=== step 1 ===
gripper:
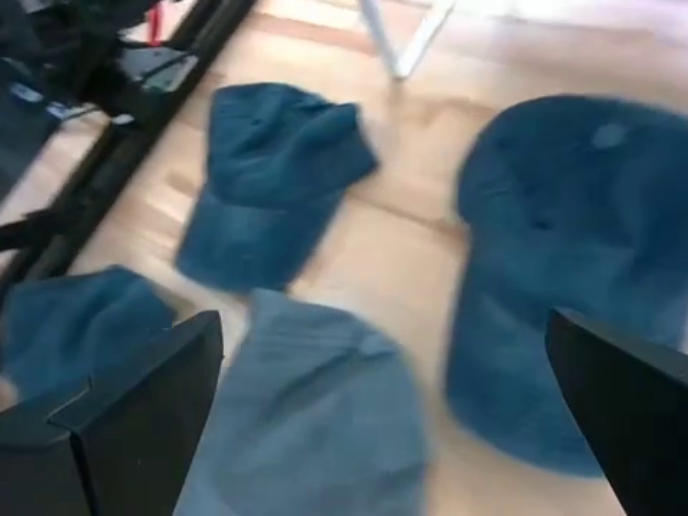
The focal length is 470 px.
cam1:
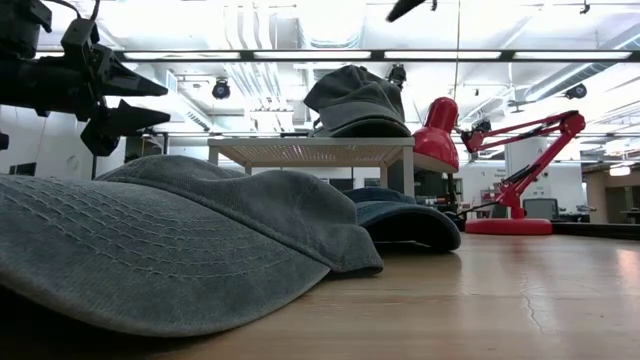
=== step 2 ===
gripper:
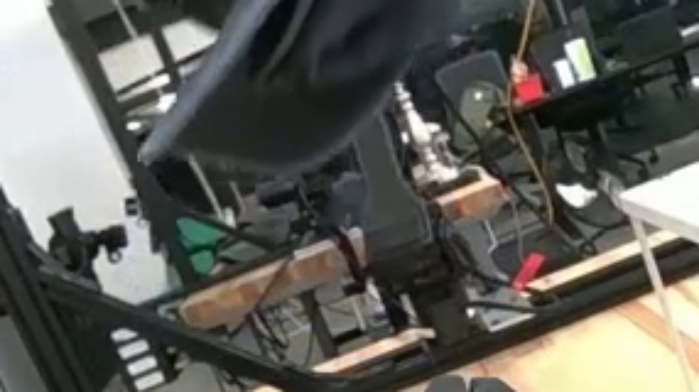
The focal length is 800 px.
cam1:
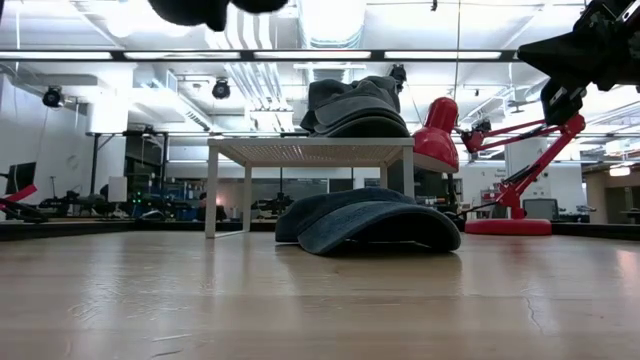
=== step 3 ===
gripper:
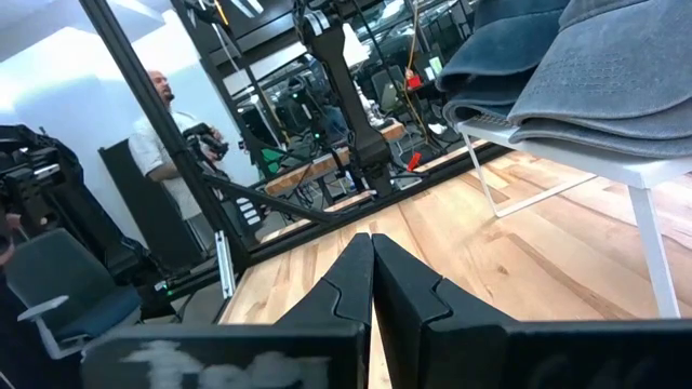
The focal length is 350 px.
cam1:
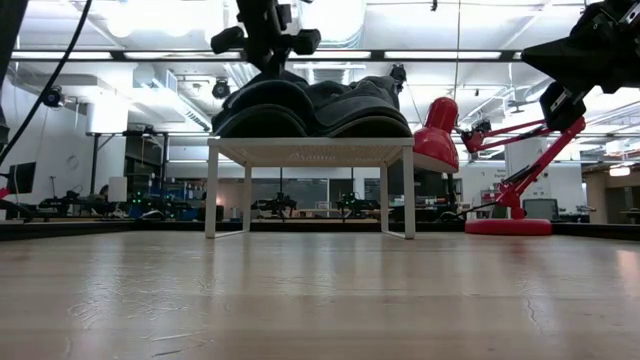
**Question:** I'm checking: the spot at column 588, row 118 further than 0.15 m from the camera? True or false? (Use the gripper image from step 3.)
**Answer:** true

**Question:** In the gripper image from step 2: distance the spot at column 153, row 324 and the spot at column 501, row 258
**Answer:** Around 0.362 m.

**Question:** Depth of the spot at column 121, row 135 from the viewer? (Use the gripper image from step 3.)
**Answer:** The spot at column 121, row 135 sits about 3.022 m away.

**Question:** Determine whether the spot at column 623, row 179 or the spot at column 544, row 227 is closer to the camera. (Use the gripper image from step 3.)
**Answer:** the spot at column 623, row 179

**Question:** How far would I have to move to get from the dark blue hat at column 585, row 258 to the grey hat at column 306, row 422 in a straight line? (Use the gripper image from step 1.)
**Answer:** 0.208 m or so.

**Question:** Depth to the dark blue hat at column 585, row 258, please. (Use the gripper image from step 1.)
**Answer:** It's 0.294 m away.

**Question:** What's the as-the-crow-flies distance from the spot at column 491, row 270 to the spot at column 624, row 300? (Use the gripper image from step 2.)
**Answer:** Somewhere around 0.136 m.

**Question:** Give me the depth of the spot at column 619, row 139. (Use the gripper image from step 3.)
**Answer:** It's roughly 0.208 m from the lens.

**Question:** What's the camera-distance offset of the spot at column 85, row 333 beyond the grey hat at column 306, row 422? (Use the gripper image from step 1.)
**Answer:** The gap is 0.117 m.

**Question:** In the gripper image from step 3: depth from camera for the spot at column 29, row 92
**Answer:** 2.788 m, roughly.

